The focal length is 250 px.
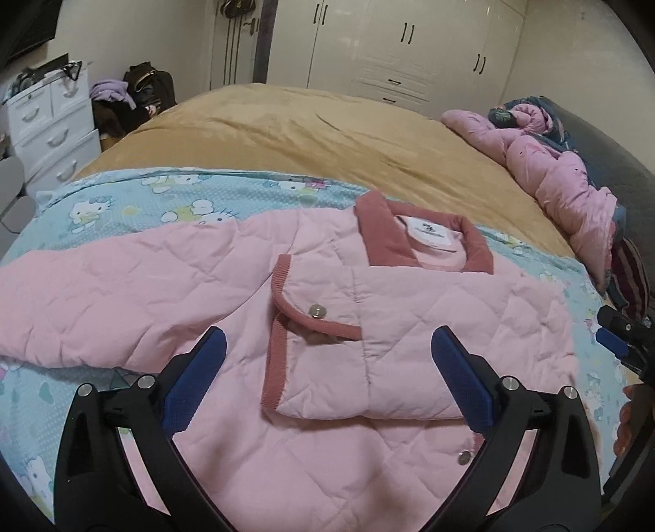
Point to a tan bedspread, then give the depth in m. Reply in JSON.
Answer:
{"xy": [307, 135], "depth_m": 0.606}

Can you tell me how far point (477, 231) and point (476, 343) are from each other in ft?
0.802

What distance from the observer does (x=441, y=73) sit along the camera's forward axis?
68.49 inches

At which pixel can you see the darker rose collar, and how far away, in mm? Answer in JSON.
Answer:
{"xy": [385, 233], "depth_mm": 307}

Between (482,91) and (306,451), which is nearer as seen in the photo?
(306,451)

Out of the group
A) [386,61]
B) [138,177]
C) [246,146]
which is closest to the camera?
[138,177]

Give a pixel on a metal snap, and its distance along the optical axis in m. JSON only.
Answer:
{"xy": [316, 310], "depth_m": 0.201}

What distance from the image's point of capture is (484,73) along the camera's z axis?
163.5cm

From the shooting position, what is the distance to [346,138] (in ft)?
2.145

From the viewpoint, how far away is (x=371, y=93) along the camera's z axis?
1.986 metres

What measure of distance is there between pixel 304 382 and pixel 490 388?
13.0 cm

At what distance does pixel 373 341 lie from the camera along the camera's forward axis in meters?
0.191

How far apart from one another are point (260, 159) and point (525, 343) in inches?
20.96

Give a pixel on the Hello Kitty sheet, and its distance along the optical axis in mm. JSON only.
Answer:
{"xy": [122, 204], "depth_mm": 306}

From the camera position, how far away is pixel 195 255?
0.234 meters

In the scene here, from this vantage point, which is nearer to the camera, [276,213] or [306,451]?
[306,451]

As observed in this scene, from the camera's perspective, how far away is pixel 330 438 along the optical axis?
0.158 m

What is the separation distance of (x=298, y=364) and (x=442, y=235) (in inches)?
11.71

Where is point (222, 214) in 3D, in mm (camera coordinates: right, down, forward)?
(-151, -67, 339)

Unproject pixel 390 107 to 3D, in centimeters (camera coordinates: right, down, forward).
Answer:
(36.8, -88.6, 123.6)

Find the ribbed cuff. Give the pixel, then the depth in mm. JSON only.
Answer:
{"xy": [278, 285], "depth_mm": 207}

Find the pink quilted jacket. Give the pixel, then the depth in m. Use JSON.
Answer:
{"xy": [409, 327], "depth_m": 0.202}

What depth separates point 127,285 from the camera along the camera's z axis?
0.591 feet
